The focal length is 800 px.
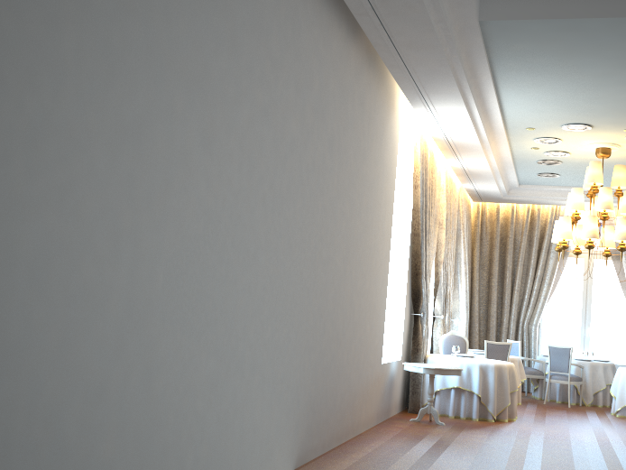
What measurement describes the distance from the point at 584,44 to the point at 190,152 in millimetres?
5150

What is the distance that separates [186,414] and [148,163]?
5.22 ft

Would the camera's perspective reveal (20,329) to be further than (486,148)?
No

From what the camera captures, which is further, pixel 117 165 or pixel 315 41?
pixel 315 41

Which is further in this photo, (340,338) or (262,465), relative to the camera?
(340,338)

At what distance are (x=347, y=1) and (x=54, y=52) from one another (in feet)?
13.0

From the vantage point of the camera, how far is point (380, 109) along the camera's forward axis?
371 inches

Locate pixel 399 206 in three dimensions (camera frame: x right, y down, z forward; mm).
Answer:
(1280, -430, 11884)

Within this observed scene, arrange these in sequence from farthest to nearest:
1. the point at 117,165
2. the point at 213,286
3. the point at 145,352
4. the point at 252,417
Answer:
1. the point at 252,417
2. the point at 213,286
3. the point at 145,352
4. the point at 117,165

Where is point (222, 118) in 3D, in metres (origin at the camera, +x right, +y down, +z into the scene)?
(-0.58, -0.74, 5.10)

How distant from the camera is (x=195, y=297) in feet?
16.0

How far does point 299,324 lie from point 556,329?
18392 millimetres

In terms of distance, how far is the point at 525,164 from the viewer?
1456 centimetres

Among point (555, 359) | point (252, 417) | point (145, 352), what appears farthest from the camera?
point (555, 359)

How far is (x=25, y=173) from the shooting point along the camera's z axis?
3.26 meters

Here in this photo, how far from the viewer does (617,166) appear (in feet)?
40.8

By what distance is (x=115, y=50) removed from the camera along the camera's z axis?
3.85m

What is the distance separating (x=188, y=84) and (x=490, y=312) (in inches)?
547

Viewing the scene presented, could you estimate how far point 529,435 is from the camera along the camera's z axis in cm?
1048

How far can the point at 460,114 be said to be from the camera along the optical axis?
34.0 ft

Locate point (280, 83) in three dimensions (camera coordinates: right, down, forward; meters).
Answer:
(-0.25, -1.16, 6.09)

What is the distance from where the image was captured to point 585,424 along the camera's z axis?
12.2 meters

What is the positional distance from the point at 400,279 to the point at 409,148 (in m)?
1.96
